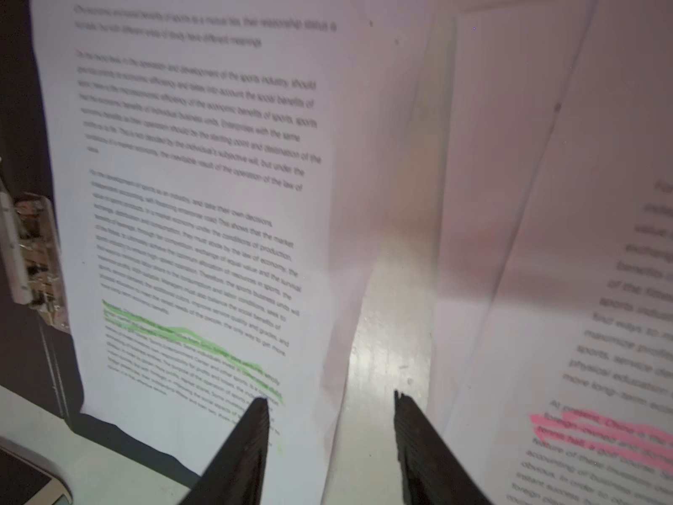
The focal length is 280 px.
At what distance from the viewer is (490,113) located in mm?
101

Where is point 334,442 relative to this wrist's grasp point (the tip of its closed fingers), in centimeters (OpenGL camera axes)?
(0.3, -5.1, -6.8)

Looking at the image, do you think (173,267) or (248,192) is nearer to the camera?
(248,192)

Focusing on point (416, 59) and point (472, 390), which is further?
point (472, 390)

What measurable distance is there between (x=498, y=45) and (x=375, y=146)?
0.049 metres

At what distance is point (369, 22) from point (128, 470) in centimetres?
36.1

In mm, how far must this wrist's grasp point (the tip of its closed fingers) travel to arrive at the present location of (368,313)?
50

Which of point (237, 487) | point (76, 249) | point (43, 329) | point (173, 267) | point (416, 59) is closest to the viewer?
point (237, 487)

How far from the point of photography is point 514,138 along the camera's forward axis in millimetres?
100

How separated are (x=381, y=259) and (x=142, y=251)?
14.4 centimetres

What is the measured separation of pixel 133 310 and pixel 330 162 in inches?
6.45

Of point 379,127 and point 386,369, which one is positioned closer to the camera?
point 379,127

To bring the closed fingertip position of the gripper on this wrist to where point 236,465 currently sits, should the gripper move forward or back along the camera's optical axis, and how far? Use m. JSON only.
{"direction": "back", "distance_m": 0.029}

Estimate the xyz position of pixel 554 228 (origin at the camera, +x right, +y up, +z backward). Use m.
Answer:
(0.078, 0.008, -0.104)

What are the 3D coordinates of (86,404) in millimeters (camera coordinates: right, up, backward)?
(-216, -123, -237)

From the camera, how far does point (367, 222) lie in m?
0.124

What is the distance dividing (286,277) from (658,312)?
0.142 metres

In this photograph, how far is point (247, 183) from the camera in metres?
0.135

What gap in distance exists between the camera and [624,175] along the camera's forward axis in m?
0.094

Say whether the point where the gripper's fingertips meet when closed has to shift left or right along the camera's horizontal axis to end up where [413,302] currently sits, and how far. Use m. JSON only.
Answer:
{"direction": "right", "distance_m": 0.038}

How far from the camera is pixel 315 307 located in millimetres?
141

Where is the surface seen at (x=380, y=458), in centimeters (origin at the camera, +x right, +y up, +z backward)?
(2.3, -10.5, -15.5)

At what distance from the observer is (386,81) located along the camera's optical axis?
0.353ft

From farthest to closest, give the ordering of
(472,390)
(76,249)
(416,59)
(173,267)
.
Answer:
(76,249)
(173,267)
(472,390)
(416,59)

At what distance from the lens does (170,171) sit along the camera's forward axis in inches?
5.78

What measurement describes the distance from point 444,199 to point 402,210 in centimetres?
1.7

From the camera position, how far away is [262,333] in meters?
0.156
